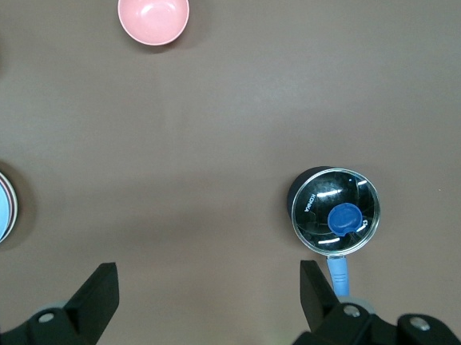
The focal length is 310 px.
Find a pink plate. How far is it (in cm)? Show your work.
Position in the image: (152, 3)
Edges: (118, 9), (188, 9)
Size in the image = 188 − 118 = 70 px
Physical size ≈ 13.8 cm
Depth = focal length × physical size / size in the image = 310 × 13.8 / 70 = 61.1 cm
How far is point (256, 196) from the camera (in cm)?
67.0
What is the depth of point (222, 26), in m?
0.640
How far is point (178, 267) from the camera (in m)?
0.680
